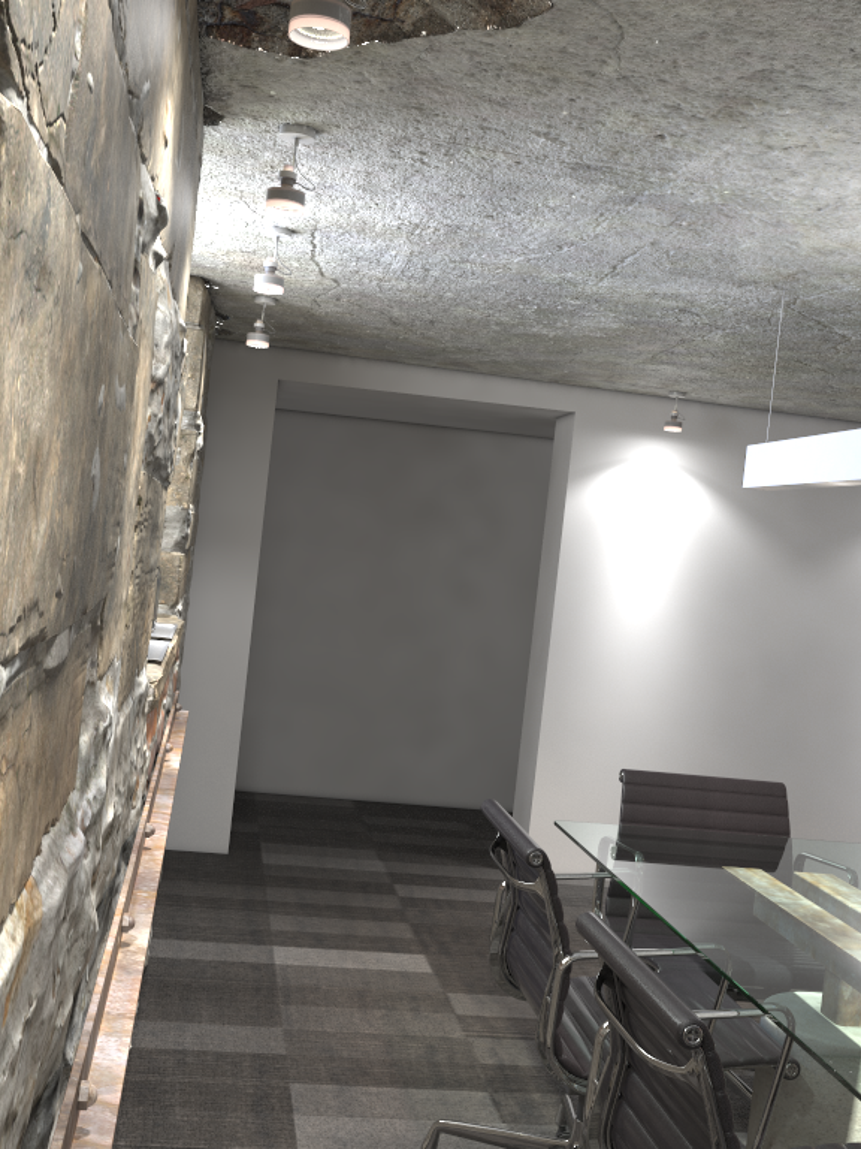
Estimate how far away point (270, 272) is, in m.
3.352
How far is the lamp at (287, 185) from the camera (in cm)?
253.0
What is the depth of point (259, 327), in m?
4.381
